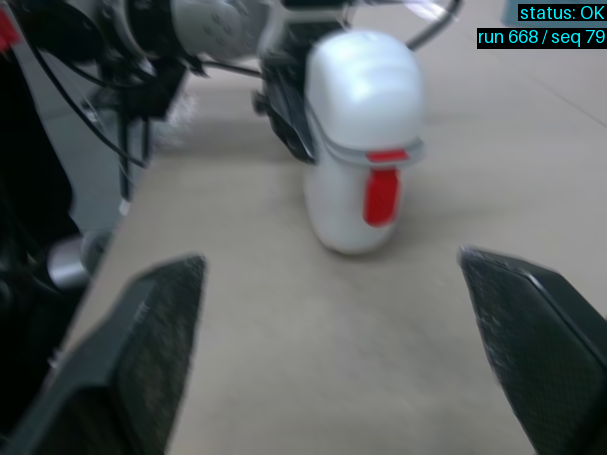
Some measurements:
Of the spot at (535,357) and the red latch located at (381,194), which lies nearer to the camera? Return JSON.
{"answer": "spot at (535,357)"}

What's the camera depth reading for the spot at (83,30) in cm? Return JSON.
{"answer_cm": 28.8}

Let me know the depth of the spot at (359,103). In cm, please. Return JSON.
{"answer_cm": 14.2}

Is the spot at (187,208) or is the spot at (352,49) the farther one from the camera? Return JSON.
{"answer": "spot at (187,208)"}

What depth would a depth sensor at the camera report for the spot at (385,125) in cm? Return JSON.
{"answer_cm": 14.3}

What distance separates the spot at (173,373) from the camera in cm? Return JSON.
{"answer_cm": 7.5}

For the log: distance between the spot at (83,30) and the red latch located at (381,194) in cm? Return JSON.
{"answer_cm": 27.7}

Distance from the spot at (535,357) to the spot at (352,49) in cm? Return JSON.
{"answer_cm": 13.0}

